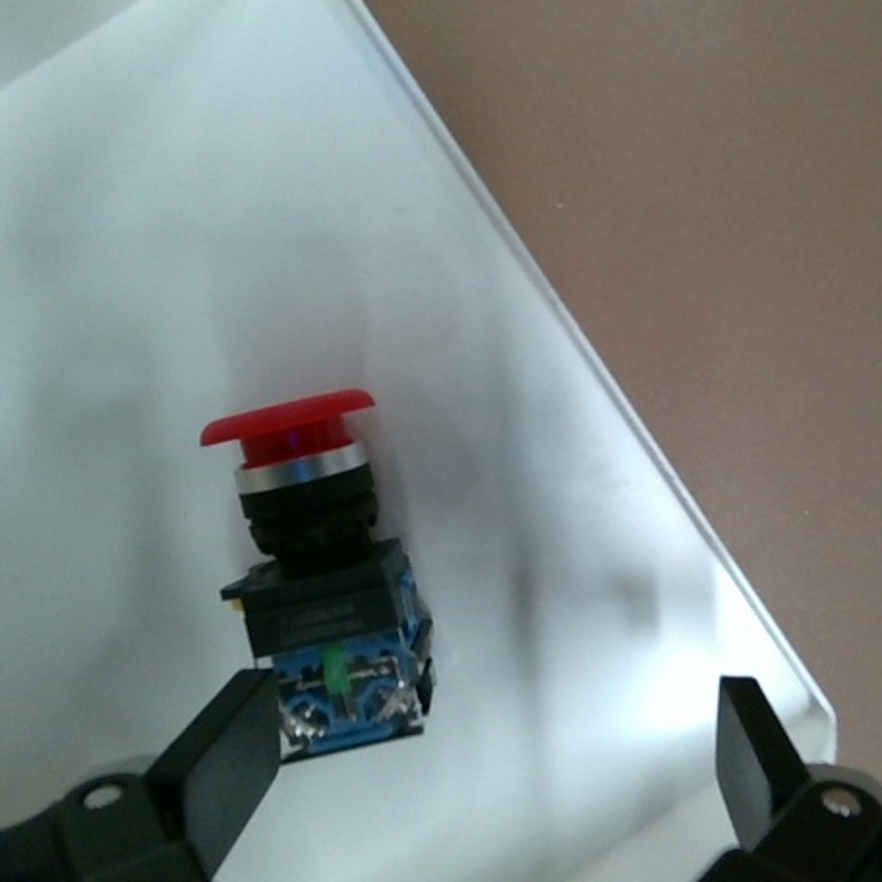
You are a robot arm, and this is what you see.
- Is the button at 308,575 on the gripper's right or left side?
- Left.
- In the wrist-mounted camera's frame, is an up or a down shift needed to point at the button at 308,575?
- Up.
